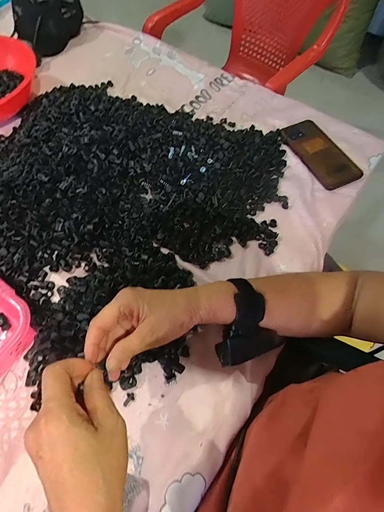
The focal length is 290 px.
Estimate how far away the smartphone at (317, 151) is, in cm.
54.0
